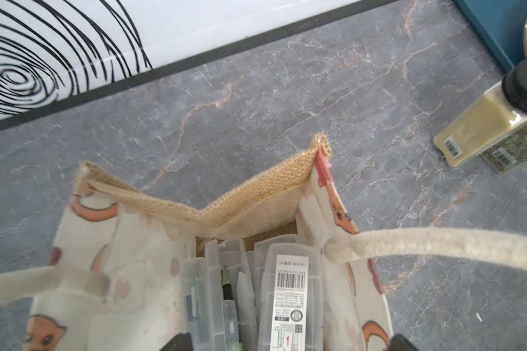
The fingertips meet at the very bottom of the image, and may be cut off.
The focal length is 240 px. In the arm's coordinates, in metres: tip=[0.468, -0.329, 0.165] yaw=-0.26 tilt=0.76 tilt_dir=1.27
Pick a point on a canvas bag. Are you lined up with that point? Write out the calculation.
Canvas bag: at (107, 315)
Spot straight below the gripper: (286, 316)
Error right in the image ≈ -0.099 m
Error up in the image ≈ 0.006 m
Image right, in the arm's axes = (cos(yaw), sin(yaw)) = (cos(-0.26), sin(-0.26)) = (0.966, -0.257)
Image up, in the arm's axes = (-sin(yaw), cos(yaw)) = (0.257, 0.966)
Move = error right × image right + error up × image up = -0.099 × (0.966, -0.257) + 0.006 × (0.257, 0.966) = (-0.094, 0.031) m
New position = tip + move = (0.468, -0.329) + (-0.094, 0.031) = (0.374, -0.298) m
Length of the move = √((-0.094)² + 0.031²) = 0.099 m
Lined up (within 0.02 m)? 0.099 ≥ 0.02, so no
